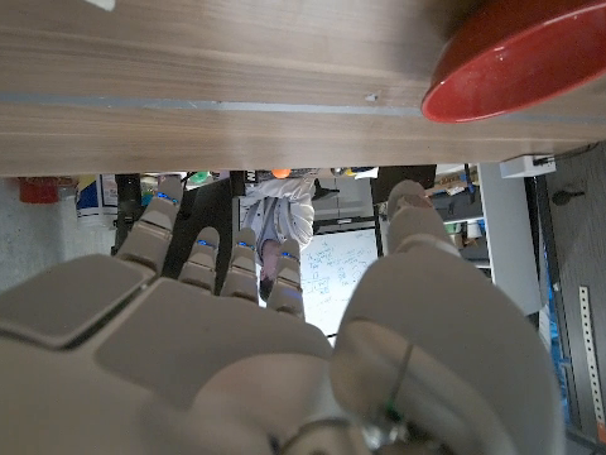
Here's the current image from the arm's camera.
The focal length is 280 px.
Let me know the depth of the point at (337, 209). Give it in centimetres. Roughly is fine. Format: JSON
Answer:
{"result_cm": 240}
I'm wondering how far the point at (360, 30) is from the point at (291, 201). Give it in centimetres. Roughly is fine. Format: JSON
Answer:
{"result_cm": 107}
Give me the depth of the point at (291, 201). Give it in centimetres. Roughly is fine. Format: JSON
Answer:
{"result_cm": 131}
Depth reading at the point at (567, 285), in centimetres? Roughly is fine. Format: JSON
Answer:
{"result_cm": 201}
